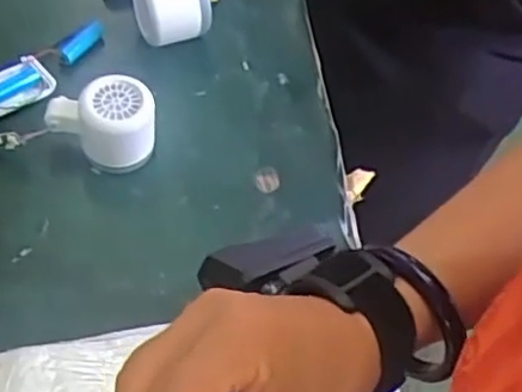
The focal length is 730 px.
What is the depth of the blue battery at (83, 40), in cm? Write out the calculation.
Edge pixels: (59, 59), (103, 27)
Physical span ≈ 4.8 cm
Span in pixels = √((103 - 59)² + (59 - 27)²) = 54 px
Distance from the camera = focal length × physical span / span in pixels = 730 × 4.8 / 54 = 64.9 cm
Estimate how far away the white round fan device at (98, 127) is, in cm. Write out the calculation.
Edge pixels: (43, 120), (156, 120)
Physical span ≈ 8.8 cm
Span in pixels = 156 - 43 = 113 px
Distance from the camera = focal length × physical span / span in pixels = 730 × 8.8 / 113 = 56.8 cm
